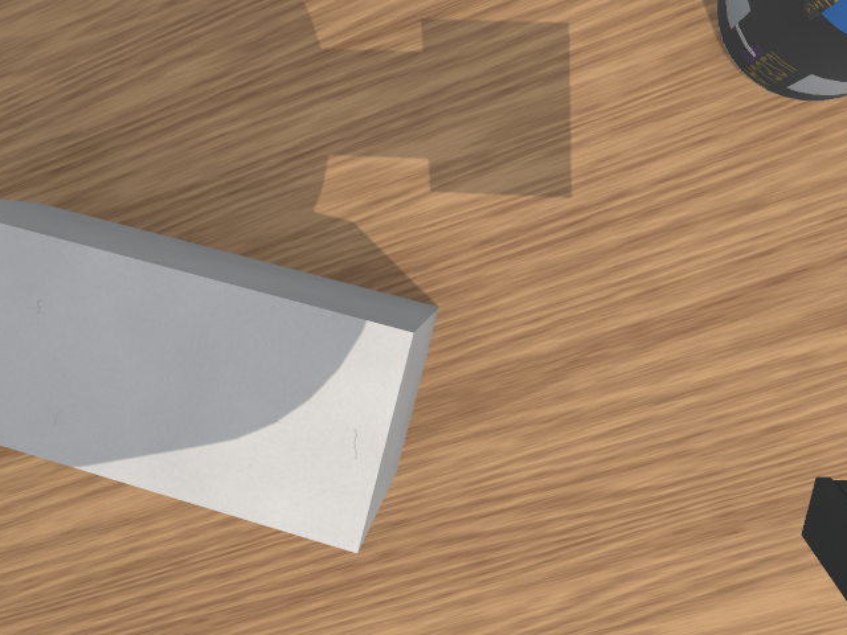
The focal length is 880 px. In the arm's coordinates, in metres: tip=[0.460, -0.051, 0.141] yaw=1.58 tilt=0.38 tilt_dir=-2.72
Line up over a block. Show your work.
Block: at (140, 359)
Where the gripper would land: (454, 342)
Gap right in the image ≈ -0.069 m
Gap up in the image ≈ 0.004 m
Image right, in the arm's axes = (cos(yaw), sin(yaw)) = (cos(1.58), sin(1.58)) = (-0.009, 1.000)
Image up, in the arm's axes = (-sin(yaw), cos(yaw)) = (-1.000, -0.009)
Move = gap right × image right + gap up × image up = -0.069 × (-0.009, 1.000) + 0.004 × (-1.000, -0.009) = (-0.003, -0.069) m
Target = tip + move = (0.460, -0.051) + (-0.003, -0.069) = (0.457, -0.120) m
Length of the move = √((-0.003)² + (-0.069)²) = 0.069 m
Already lined up (within 0.02 m)? 0.069 ≥ 0.02, so no
